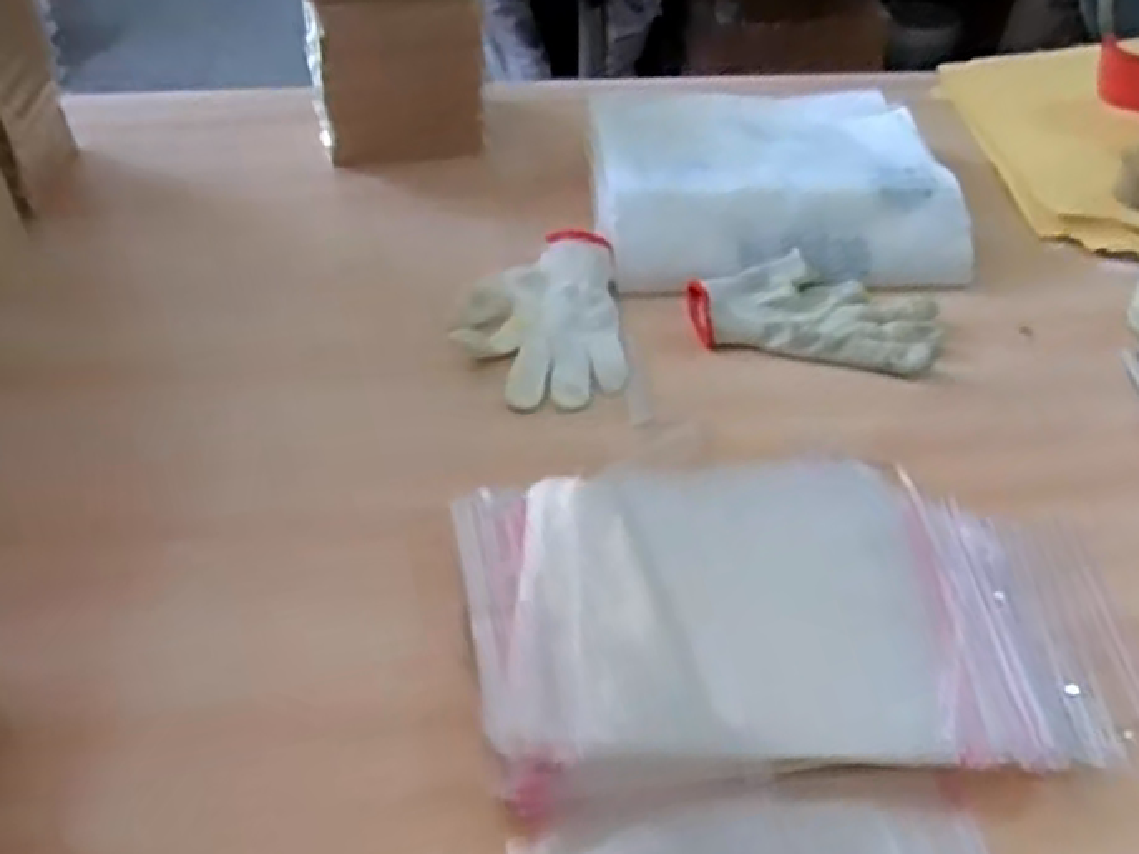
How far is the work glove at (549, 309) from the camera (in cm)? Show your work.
Endpoints: (567, 229), (567, 410)
True size: about 14.0 cm
Apparent size = 410 - 229 = 181 px
Focal length: about 1100 px
Distance from the camera = focal length * true size / apparent size = 1100 * 14.0 / 181 = 85.1 cm
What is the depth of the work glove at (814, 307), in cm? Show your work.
Endpoints: (687, 289), (941, 326)
True size: about 19.8 cm
Apparent size = sqrt((941 - 687)^2 + (326 - 289)^2) = 257 px
Distance from the camera = focal length * true size / apparent size = 1100 * 19.8 / 257 = 84.7 cm
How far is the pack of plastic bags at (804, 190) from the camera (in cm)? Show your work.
Endpoints: (593, 195), (962, 190)
True size: about 33.0 cm
Apparent size = sqrt((962 - 593)^2 + (195 - 190)^2) = 369 px
Distance from the camera = focal length * true size / apparent size = 1100 * 33.0 / 369 = 98.4 cm
